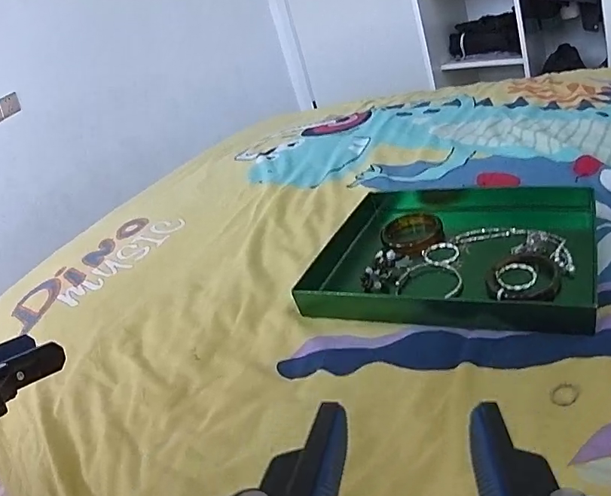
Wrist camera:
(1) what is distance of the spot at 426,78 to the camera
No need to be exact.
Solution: 230 centimetres.
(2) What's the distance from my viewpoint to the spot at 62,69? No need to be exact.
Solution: 174 centimetres.
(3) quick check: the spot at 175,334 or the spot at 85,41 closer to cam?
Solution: The spot at 175,334.
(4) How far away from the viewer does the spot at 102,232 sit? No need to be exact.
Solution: 107 centimetres.
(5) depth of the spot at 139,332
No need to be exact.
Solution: 58 centimetres.
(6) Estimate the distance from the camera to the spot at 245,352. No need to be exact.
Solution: 48 centimetres.
